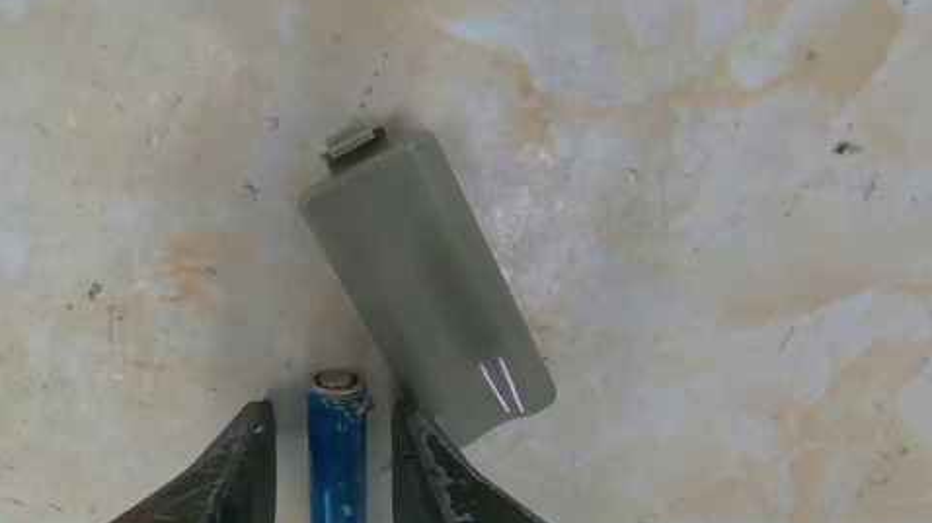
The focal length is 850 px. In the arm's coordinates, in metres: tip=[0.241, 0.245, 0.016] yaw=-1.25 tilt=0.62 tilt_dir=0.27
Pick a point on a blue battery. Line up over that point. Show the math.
Blue battery: at (336, 402)
Going straight down, the gripper lands at: (334, 416)
Error right in the image ≈ 0.000 m
Error up in the image ≈ 0.004 m
Image right, in the arm's axes = (cos(yaw), sin(yaw)) = (cos(-1.25), sin(-1.25)) = (0.315, -0.949)
Image up, in the arm's axes = (-sin(yaw), cos(yaw)) = (0.949, 0.315)
Move = error right × image right + error up × image up = 0.000 × (0.315, -0.949) + 0.004 × (0.949, 0.315) = (0.004, 0.001) m
Target = tip + move = (0.241, 0.245) + (0.004, 0.001) = (0.245, 0.246) m
Distance to move = √(0.004² + 0.001²) = 0.004 m
Lined up to begin with (within 0.02 m)? 0.004 < 0.02, so yes
